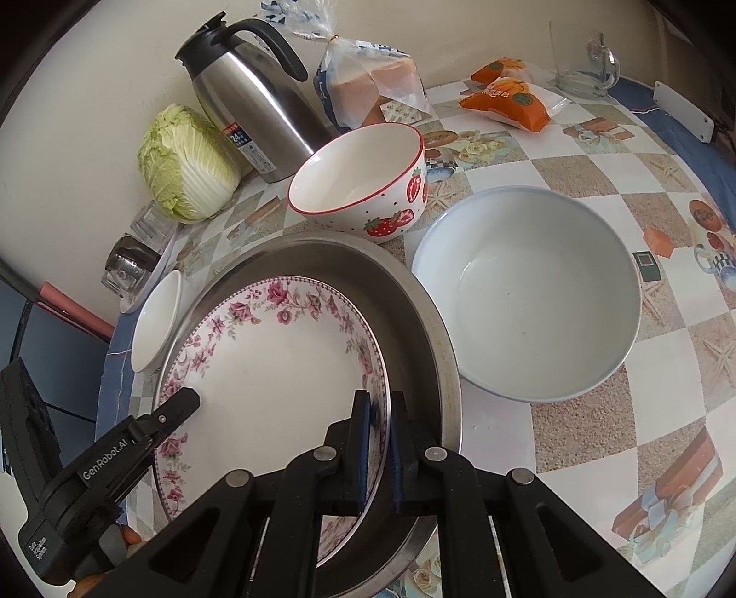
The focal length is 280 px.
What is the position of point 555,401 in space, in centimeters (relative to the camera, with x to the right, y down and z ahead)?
(6.7, 2.8, 8.6)

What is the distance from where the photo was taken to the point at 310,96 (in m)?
0.31

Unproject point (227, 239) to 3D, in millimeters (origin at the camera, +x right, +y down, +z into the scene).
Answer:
(-201, -117, 341)

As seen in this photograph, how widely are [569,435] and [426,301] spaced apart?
11.0cm

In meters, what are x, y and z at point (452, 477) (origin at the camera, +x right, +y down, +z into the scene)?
(0.021, 0.040, 0.064)

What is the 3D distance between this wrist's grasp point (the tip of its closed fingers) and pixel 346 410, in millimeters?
16

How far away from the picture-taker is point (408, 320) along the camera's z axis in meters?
0.12

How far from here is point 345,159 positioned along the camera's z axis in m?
0.23

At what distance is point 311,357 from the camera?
0.16m

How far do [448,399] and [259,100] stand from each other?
383mm

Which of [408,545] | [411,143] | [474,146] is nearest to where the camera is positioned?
[408,545]

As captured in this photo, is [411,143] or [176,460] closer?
[176,460]

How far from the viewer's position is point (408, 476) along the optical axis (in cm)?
6.9

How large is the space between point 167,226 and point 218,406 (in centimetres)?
53.3

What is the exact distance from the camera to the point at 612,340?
0.09 metres

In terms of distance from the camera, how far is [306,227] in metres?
0.27

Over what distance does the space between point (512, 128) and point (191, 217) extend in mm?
478

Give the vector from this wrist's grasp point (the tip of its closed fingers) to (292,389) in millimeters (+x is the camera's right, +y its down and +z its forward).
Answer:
(-48, 2, 27)

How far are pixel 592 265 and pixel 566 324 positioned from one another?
0.04 m

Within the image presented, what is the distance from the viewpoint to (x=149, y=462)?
0.434 ft

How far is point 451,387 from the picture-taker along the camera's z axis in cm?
9.8

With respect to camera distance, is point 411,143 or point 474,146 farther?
point 474,146

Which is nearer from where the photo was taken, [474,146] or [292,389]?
[292,389]

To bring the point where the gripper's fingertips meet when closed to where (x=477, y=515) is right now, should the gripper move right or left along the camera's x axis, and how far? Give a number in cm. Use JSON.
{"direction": "right", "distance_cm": 2.2}

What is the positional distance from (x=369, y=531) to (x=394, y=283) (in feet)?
0.36

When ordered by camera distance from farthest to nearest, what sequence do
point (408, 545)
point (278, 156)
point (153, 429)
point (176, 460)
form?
point (278, 156) → point (176, 460) → point (153, 429) → point (408, 545)

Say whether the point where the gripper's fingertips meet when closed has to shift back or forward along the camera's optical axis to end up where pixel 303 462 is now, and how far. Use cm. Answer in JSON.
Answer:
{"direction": "back", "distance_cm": 6.0}
